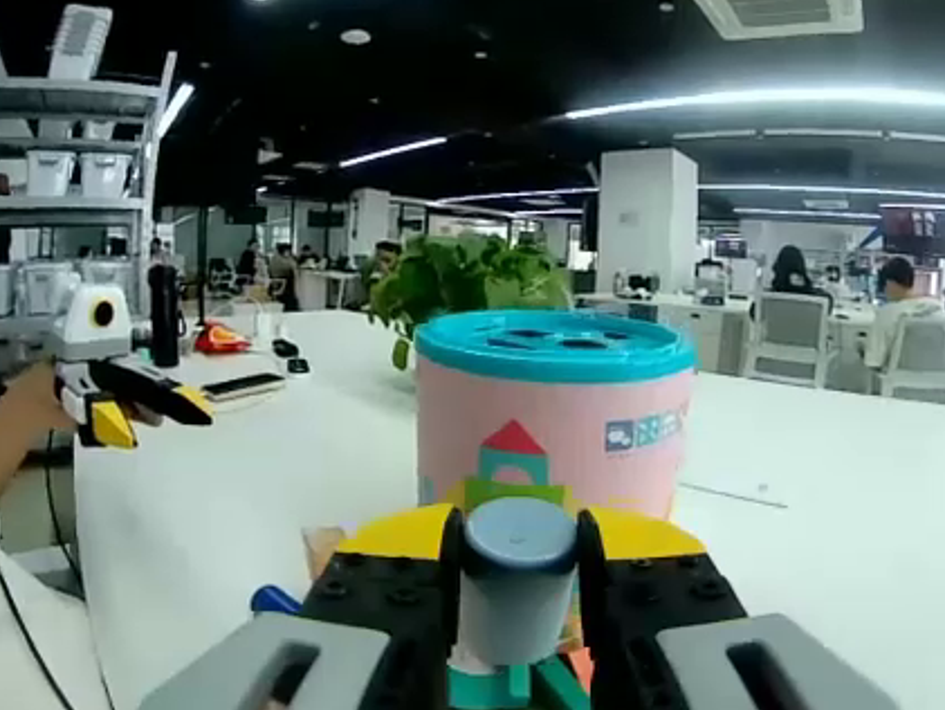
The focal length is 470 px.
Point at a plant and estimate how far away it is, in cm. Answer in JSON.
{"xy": [472, 270], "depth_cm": 77.1}
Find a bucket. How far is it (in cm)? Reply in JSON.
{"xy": [557, 405], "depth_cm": 24.7}
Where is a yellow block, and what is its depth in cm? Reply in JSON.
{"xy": [631, 535], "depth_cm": 8.9}
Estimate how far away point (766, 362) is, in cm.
244.4
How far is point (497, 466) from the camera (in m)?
0.258
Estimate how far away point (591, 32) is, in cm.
294.4
